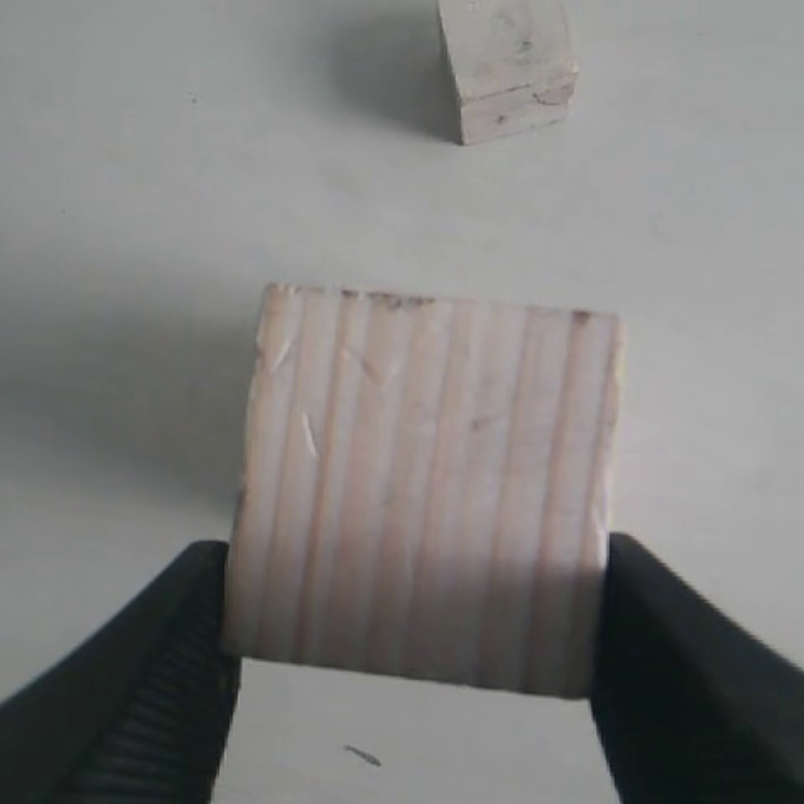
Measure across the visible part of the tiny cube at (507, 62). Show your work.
Physical size ≈ 3.9 cm
Endpoints: (450, 73), (572, 50)
Size in the image = sqrt((572 - 450)^2 + (73 - 50)^2) = 124 px
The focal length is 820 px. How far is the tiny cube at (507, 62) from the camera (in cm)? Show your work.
Depth = focal length * physical size / size in the image = 820 * 3.9 / 124 = 25.8 cm
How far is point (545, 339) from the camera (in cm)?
10.3
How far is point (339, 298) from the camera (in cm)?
10.6
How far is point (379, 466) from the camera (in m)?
0.10
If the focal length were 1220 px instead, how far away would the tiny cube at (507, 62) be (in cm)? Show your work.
Depth = focal length * physical size / size in the image = 1220 * 3.9 / 124 = 38.4 cm
